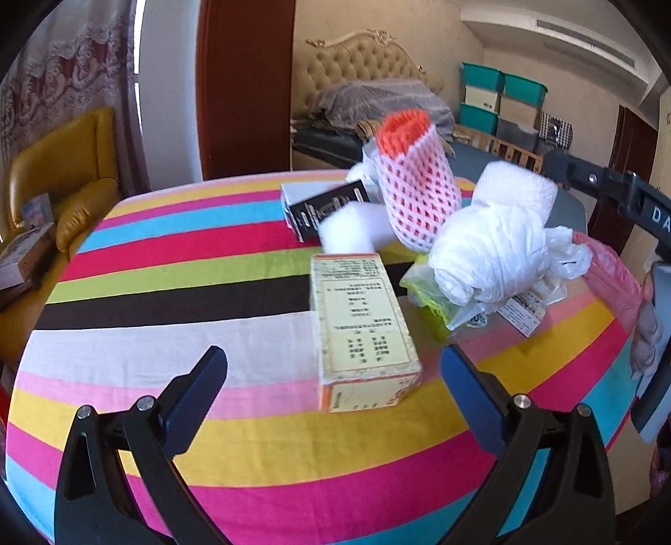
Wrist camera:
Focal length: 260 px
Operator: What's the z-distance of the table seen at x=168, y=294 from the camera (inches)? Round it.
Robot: Close to 8 in.
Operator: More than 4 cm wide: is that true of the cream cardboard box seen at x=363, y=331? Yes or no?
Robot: Yes.
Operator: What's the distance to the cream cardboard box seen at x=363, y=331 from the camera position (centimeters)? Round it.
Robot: It's about 14 cm away.
